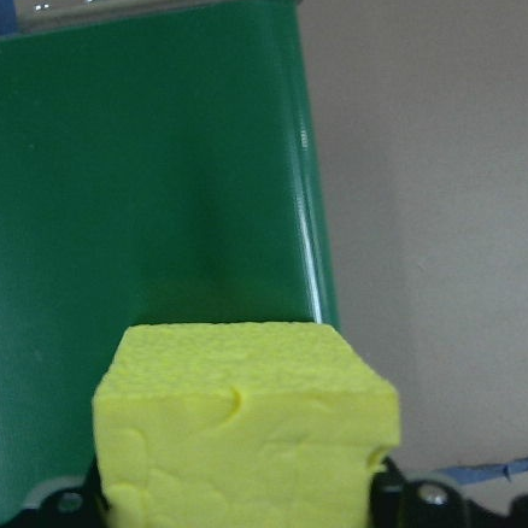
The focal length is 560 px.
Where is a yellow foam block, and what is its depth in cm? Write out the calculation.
Position in the image: (236, 424)
Opposite edges: (94, 425), (398, 425)
Apparent size = 398 - 94 = 304 px
Physical size ≈ 6.0 cm
Depth = focal length × physical size / apparent size = 560 × 6.0 / 304 = 11.1 cm
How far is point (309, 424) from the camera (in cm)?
10.9
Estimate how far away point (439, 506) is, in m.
0.106
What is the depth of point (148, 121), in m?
0.150
